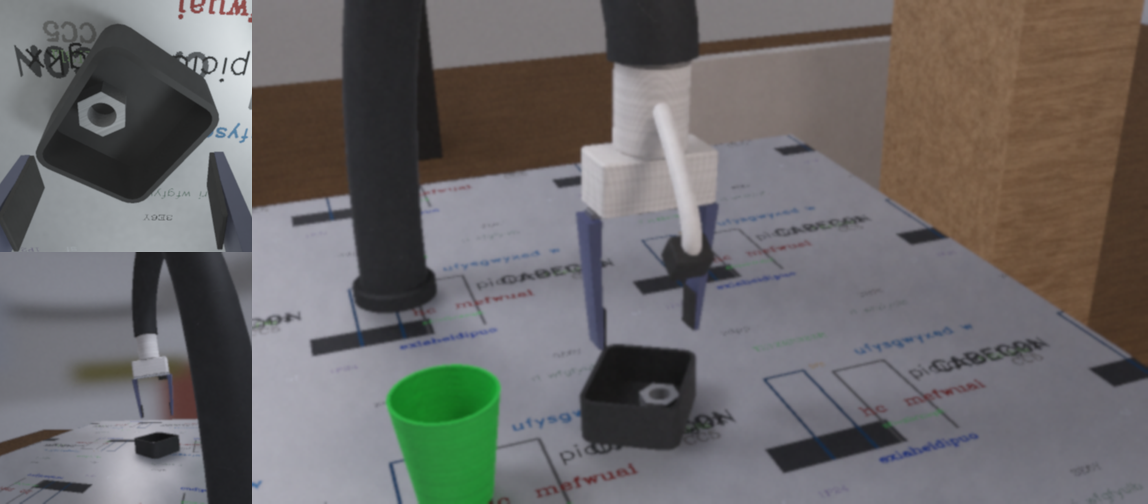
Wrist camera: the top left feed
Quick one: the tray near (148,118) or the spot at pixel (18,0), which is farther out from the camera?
the tray near (148,118)
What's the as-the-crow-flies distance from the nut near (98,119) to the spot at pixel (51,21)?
73 millimeters
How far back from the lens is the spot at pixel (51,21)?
206 millimeters
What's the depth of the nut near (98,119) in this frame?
234 millimeters
